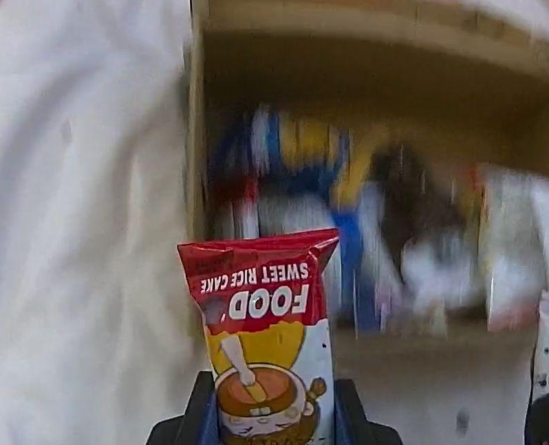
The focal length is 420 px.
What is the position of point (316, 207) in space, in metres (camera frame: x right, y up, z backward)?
(0.026, 0.009, -0.263)

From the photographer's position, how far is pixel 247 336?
0.10m

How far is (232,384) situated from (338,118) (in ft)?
0.88

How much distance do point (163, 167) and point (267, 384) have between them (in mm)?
269

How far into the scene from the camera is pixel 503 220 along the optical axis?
0.808ft

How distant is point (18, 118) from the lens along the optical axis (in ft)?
1.05

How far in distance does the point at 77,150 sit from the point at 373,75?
0.814ft

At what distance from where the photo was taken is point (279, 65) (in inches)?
10.71

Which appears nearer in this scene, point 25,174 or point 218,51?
point 218,51

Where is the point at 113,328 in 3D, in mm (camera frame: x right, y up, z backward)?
(-110, -70, -267)

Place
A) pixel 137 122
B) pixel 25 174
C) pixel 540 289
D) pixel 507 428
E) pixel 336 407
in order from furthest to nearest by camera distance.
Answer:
1. pixel 137 122
2. pixel 25 174
3. pixel 507 428
4. pixel 540 289
5. pixel 336 407

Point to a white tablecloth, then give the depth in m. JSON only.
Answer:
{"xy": [49, 253], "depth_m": 0.294}

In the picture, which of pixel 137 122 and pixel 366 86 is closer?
pixel 366 86

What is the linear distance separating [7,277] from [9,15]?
279 mm

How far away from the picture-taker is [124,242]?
30.5cm

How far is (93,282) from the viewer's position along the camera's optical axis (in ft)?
0.94

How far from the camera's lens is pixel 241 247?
110 millimetres

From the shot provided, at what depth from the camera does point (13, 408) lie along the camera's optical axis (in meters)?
0.23
